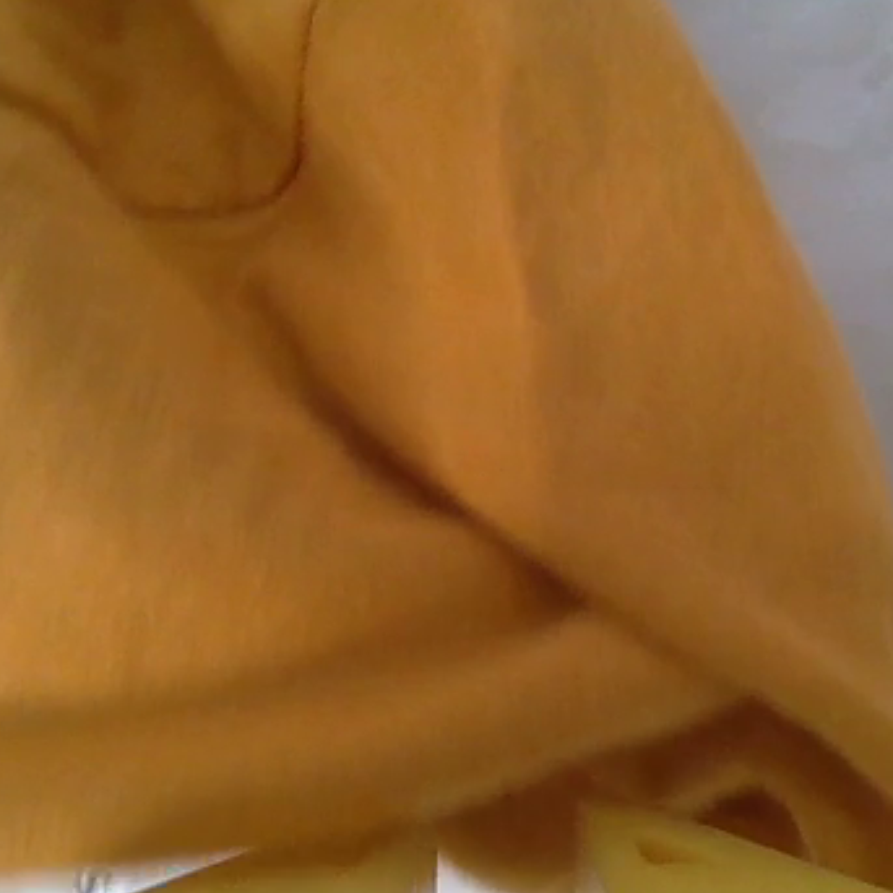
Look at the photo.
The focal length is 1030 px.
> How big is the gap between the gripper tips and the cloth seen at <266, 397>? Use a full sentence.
Measured at the fingertips, my distance to the cloth seen at <266, 397> is 4.6 cm.
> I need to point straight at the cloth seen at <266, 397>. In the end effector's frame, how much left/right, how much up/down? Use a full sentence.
To line the gripper up with the cloth seen at <266, 397> in its own frame, it should move 2.1 cm to the left and 3.8 cm up.
